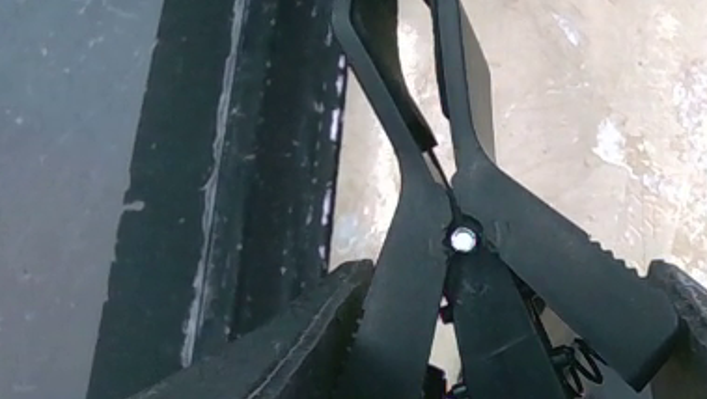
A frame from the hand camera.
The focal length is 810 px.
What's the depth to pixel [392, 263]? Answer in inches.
It's roughly 4.7 inches from the lens.
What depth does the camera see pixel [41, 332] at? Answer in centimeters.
About 44.5 centimeters.
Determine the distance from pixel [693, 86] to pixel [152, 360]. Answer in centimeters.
Approximately 30.0 centimeters.
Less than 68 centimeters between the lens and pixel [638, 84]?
yes
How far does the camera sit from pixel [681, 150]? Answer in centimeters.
Pixel [681, 150] sits about 37.7 centimeters away.
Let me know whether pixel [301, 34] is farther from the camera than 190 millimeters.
yes
